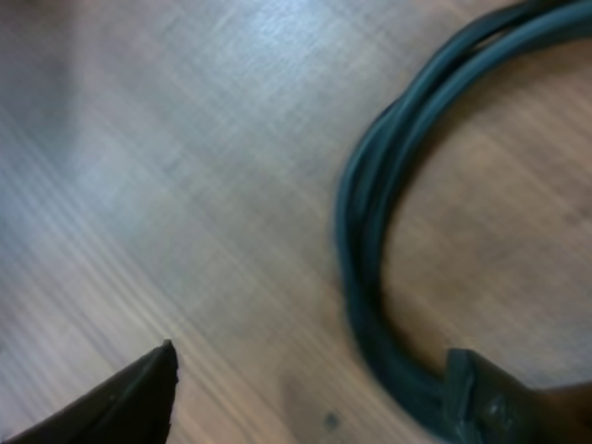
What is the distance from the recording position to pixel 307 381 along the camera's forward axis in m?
0.128

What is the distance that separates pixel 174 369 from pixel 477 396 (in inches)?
2.71

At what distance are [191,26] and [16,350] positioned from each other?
152 mm

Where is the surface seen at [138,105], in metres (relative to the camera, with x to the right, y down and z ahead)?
(-0.055, -0.041, 0.142)

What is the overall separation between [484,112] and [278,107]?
2.34 inches

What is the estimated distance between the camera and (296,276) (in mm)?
126

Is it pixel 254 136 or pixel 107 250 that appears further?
pixel 107 250

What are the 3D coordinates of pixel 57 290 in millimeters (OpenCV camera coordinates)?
(-95, 27, 163)

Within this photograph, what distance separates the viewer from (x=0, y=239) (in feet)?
0.565

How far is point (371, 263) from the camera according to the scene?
11.7 cm

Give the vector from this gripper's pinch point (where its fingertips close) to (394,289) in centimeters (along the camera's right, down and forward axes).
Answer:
(2.4, -1.5, 2.1)

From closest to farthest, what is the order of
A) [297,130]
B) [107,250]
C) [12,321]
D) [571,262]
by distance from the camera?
[571,262] → [297,130] → [107,250] → [12,321]

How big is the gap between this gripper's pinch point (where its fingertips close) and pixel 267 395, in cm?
4.8

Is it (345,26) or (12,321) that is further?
(12,321)

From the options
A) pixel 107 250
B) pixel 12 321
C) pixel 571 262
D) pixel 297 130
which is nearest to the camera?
pixel 571 262

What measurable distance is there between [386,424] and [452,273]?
0.168 feet

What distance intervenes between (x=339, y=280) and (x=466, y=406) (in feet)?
0.161

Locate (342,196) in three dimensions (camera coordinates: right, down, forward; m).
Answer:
(0.014, -0.007, 0.117)

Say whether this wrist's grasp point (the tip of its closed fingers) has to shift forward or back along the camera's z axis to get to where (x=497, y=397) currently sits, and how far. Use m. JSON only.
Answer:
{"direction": "back", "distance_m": 0.024}

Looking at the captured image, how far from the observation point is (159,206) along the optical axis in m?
0.142

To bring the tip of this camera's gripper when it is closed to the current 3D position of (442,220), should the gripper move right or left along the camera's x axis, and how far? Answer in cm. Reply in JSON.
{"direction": "right", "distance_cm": 3.6}

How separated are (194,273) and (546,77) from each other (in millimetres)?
121

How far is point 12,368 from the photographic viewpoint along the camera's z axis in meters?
0.177

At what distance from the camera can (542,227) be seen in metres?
0.101

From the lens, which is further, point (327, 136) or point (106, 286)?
point (106, 286)

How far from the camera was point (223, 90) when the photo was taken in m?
0.130

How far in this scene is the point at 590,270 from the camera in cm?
9.8
